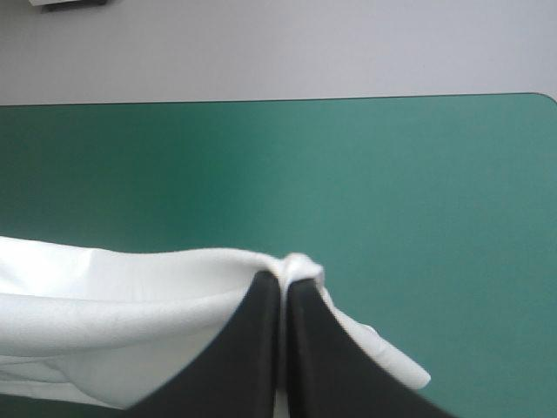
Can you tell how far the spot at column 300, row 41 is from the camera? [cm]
Roughly 72.7 centimetres

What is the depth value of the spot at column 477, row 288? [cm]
Roughly 47.9 centimetres

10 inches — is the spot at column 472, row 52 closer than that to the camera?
No

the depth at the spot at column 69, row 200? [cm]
Roughly 61.8 centimetres

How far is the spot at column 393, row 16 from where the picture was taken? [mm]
Roughly 723 millimetres

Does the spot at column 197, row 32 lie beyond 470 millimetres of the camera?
Yes

